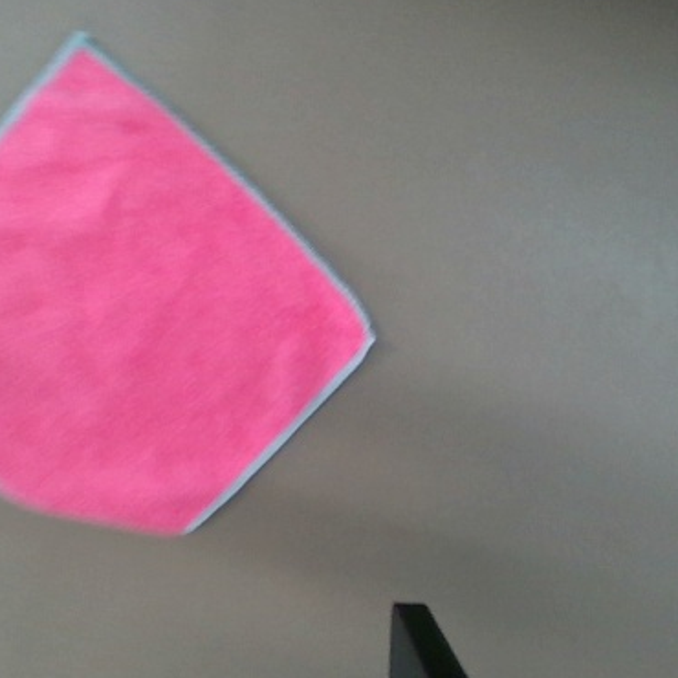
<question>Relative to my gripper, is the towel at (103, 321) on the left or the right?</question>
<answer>left</answer>
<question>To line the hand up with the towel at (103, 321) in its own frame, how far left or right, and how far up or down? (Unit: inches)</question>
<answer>left 2.5 in / up 2.1 in</answer>
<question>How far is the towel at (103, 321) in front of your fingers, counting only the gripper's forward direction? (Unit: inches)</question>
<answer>about 10.3 in</answer>
